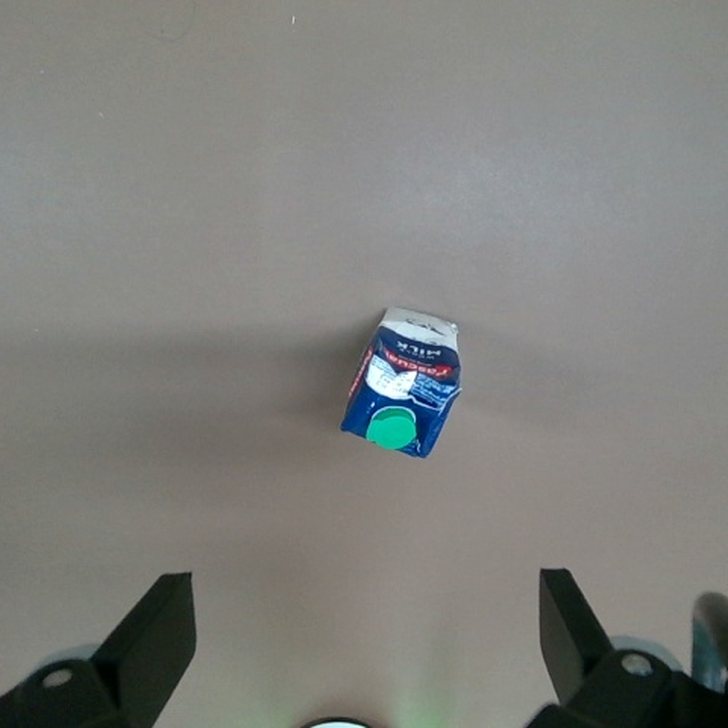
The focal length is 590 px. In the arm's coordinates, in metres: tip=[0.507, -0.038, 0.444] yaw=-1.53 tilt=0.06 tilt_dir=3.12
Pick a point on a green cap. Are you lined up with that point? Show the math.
Green cap: pixel (393, 423)
Where the gripper would land: (387, 392)
Error right in the picture: about 0.004 m
Error up in the picture: about -0.023 m
Picture right, in the arm's axes = (cos(yaw), sin(yaw)) = (cos(-1.53), sin(-1.53)) = (0.041, -0.999)
Picture up, in the arm's axes = (-sin(yaw), cos(yaw)) = (0.999, 0.041)
Move = error right * picture right + error up * picture up = 0.004 * (0.041, -0.999) + (-0.023) * (0.999, 0.041) = (-0.023, -0.005) m
New position = tip + move = (0.507, -0.038) + (-0.023, -0.005) = (0.484, -0.043) m
Length of the move = sqrt((-0.023)^2 + (-0.005)^2) = 0.024 m
Lined up (within 0.02 m)? 0.024 >= 0.02, so no
